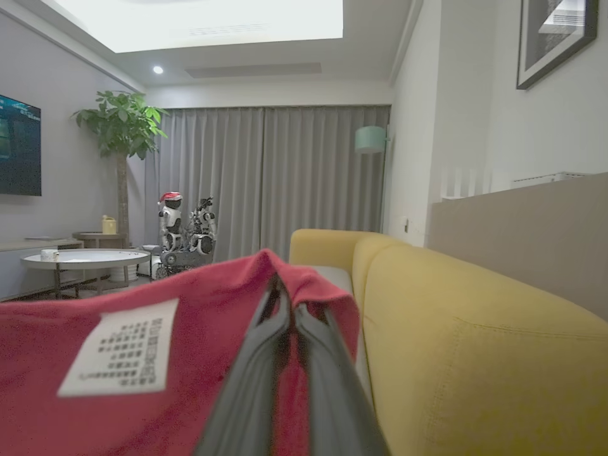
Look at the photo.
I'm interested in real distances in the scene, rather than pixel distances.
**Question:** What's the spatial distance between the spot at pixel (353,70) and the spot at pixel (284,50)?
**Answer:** roughly 78.2 centimeters

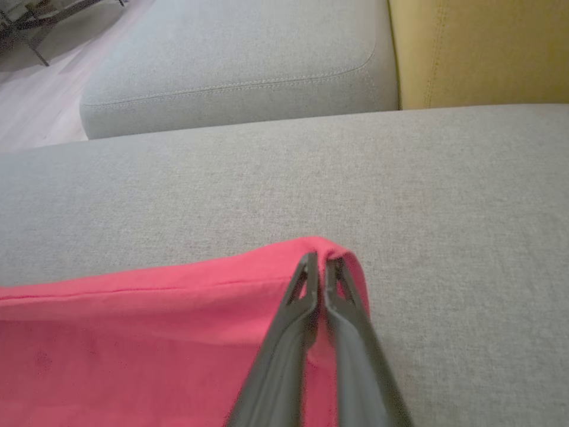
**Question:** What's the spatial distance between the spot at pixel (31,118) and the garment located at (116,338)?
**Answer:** roughly 161.1 centimeters

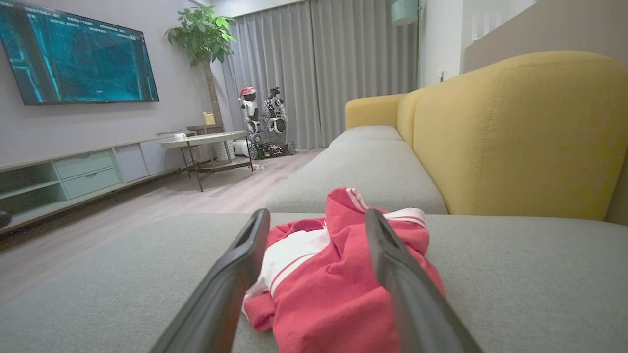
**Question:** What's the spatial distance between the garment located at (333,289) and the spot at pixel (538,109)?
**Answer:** roughly 57.1 centimeters

